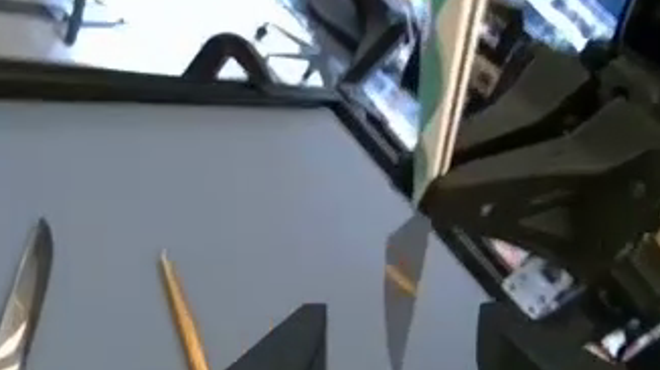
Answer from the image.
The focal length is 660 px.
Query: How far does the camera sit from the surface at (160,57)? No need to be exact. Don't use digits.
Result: Two hundred forty-nine centimetres.
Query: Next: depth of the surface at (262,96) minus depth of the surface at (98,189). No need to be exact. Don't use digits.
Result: Twenty-three centimetres.
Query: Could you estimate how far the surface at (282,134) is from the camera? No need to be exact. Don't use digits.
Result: Sixty-three centimetres.
